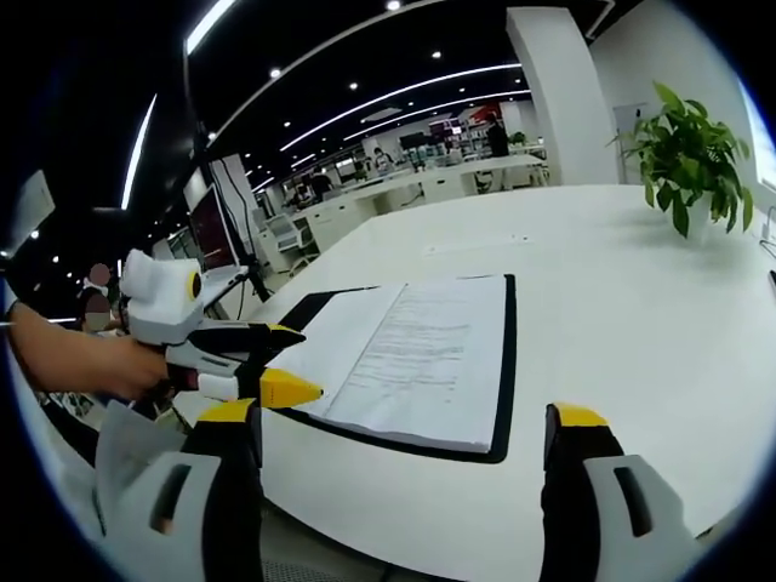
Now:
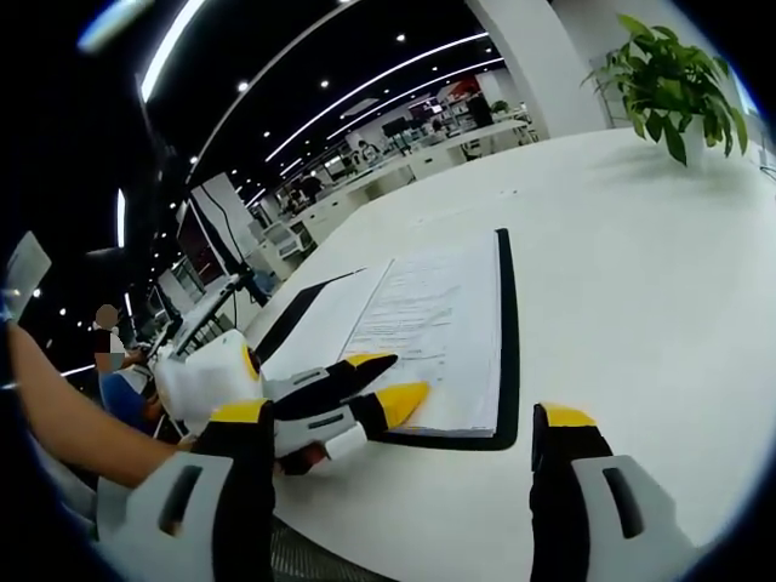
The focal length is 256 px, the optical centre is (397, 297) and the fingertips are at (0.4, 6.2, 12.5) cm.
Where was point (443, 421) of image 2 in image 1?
[448, 436]
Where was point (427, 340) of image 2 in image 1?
[438, 367]
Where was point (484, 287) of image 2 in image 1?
[491, 329]
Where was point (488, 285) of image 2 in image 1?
[495, 329]
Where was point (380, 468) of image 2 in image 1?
[387, 471]
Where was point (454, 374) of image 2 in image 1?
[461, 398]
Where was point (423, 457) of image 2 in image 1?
[427, 464]
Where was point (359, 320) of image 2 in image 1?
[372, 338]
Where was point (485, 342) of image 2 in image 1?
[489, 377]
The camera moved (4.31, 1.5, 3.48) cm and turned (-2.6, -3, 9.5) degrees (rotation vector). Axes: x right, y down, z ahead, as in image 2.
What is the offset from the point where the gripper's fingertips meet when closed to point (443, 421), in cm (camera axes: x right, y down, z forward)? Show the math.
In image 1: (448, 436)
Lens distortion: too large to triangulate
Depth ≈ 17.1 cm
Right of the camera ≈ 3.3 cm
Down from the camera ≈ 9.2 cm
Offset = (right, down, depth) − fingertips = (3.3, 9.2, 17.1) − (0.4, 6.2, 12.5) = (2.9, 3.0, 4.6) cm
Between the fingers? no
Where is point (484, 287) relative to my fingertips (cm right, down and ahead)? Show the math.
In image 1: (491, 329)
Lens distortion: too large to triangulate
Depth ≈ 26.9 cm
Right of the camera ≈ 9.5 cm
Down from the camera ≈ -1.0 cm
Offset = (right, down, depth) − fingertips = (9.5, -1.0, 26.9) − (0.4, 6.2, 12.5) = (9.1, -7.2, 14.4) cm
Between the fingers? no
